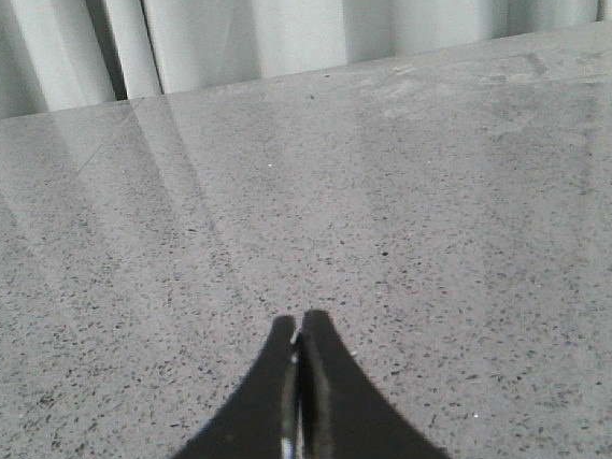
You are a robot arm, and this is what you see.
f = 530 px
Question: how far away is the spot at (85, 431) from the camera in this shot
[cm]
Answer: 20.6 cm.

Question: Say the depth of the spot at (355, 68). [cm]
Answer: 61.3 cm.

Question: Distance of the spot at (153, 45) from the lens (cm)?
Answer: 60.8 cm.

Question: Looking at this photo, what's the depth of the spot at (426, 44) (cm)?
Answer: 63.5 cm.

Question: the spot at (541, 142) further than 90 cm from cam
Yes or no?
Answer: No.

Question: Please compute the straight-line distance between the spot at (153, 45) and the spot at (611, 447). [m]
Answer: 0.588 m.

